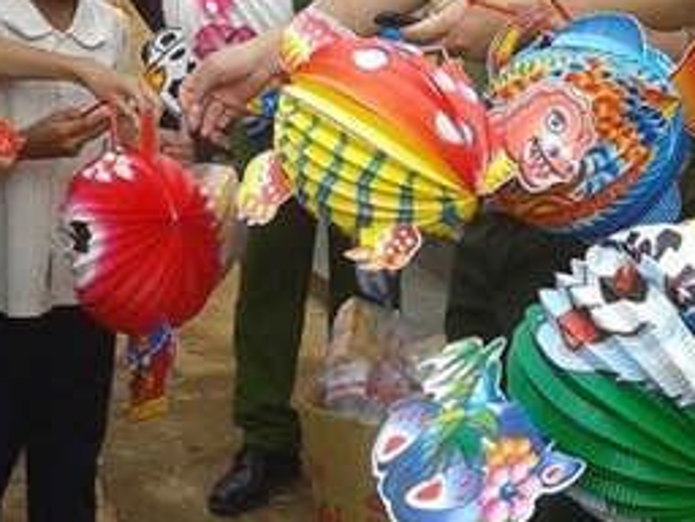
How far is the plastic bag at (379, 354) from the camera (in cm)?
310.9
